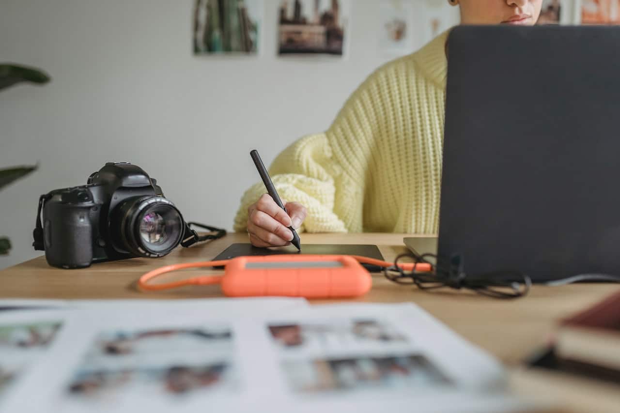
Q1. The knit sweater sleeve seen at (327, 169) — depth in mm? Leave out the unit.
A1. 1185

Q2. Check whether the distance from the camera to the stylus pen seen at (272, 191) is below 1400 mm. Yes or no?
A2. Yes.

Q3. Any idea how far the dslr camera seen at (111, 220) is from the spot at pixel (595, 64) in mm? Leave out the unit.
A3. 505

Q4. Guess how far the dslr camera seen at (111, 220) is from the lens. (Unit: mm) Leave out the unit.
A4. 732

Q5. how far is it the camera lens seen at (147, 226) to the black cable seen at (458, 278)
(Unit: mm) Leave out the unit.
A5. 347

Q6. What depth would a depth sensor at the camera report for the camera lens seen at (147, 226) in mm? Leave out the unit.
A6. 756

